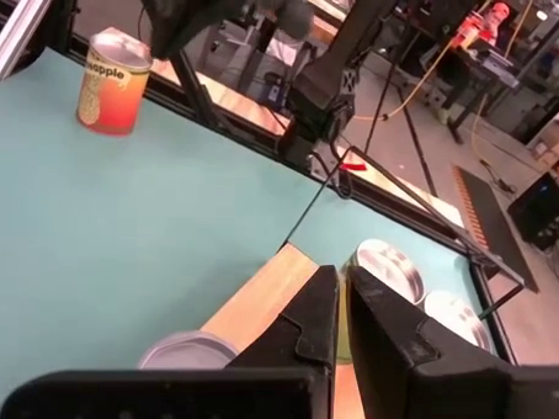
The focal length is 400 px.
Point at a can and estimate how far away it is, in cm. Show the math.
Position in the image: (118, 65)
Edge pixels: (104, 133), (124, 35)
Apparent size = √((124 − 104)² + (133 − 35)²) = 100 px
True size ≈ 11.6 cm
Depth = focal length × true size ÷ apparent size = 400 × 11.6 ÷ 100 = 46.4 cm
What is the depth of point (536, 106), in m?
4.558
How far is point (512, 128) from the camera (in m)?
4.731
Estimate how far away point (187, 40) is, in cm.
30.6
